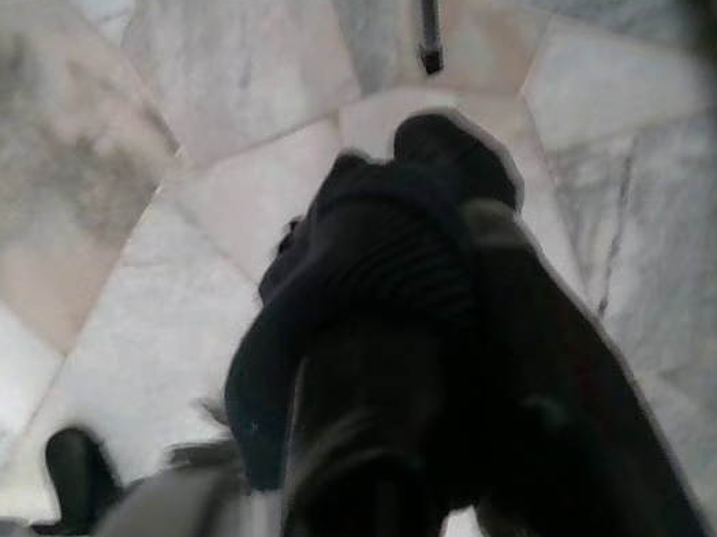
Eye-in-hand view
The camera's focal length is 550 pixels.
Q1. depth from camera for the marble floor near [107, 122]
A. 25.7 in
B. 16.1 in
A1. A

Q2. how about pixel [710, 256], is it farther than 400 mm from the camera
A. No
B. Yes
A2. B

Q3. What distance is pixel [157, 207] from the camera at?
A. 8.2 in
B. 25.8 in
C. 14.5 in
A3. B

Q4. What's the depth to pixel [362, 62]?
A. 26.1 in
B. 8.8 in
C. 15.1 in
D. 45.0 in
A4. A

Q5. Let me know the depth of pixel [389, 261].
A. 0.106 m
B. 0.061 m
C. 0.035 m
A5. B

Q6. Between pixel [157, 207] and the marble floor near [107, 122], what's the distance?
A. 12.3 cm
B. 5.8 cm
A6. A

